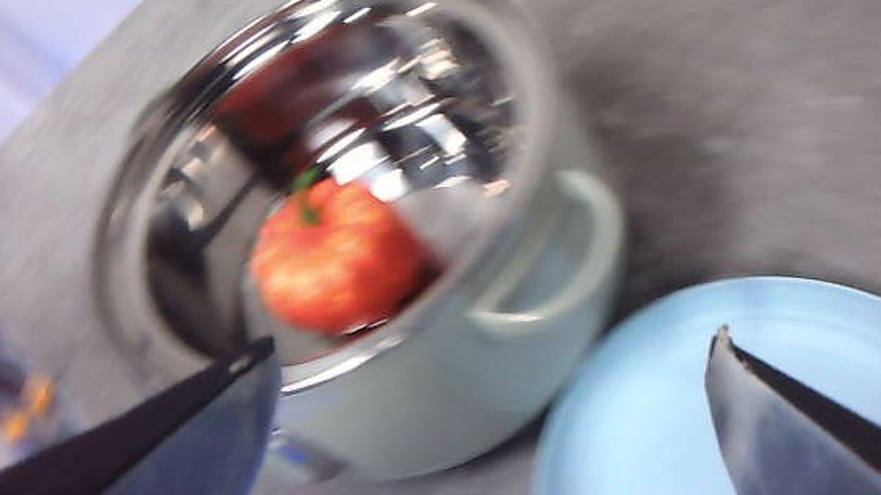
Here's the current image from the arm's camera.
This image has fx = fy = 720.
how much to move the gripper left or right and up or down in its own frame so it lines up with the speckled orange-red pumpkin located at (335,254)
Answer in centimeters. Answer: 7.3 left, 6.5 down
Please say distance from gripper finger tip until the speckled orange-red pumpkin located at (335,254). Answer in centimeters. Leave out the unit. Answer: 21.4
